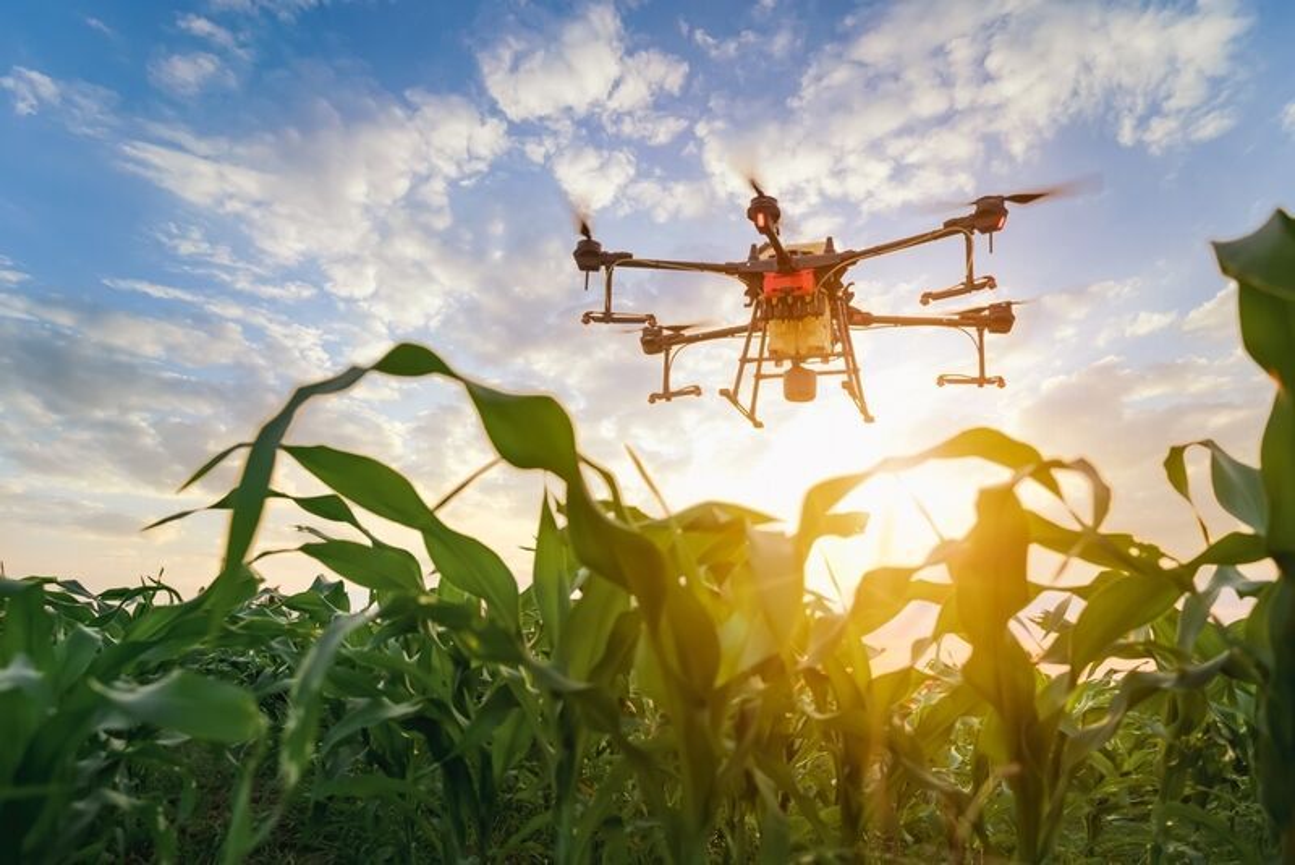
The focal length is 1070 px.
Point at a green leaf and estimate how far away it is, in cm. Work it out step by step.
Position in the image: (418, 517)
Edges: (287, 446), (518, 609)
Apparent size = √((518 - 287)² + (609 - 446)²) = 283 px
Real size ≈ 32.2 cm
Depth = focal length × real size / apparent size = 1070 × 32.2 / 283 = 121.7 cm
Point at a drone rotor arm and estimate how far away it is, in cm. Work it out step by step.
Position in the image: (683, 266)
Edges: (614, 263), (748, 269)
Apparent size = √((748 - 614)² + (269 - 263)²) = 134 px
Real size ≈ 57.6 cm
Depth = focal length × real size / apparent size = 1070 × 57.6 / 134 = 459.9 cm
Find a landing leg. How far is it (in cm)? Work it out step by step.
Position in the image: (849, 358)
Edges: (836, 300), (863, 421)
Apparent size = √((863 - 836)² + (421 - 300)²) = 124 px
Real size ≈ 54.8 cm
Depth = focal length × real size / apparent size = 1070 × 54.8 / 124 = 472.9 cm
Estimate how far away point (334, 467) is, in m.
1.209
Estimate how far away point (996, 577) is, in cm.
117.5
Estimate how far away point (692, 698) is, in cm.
116.7
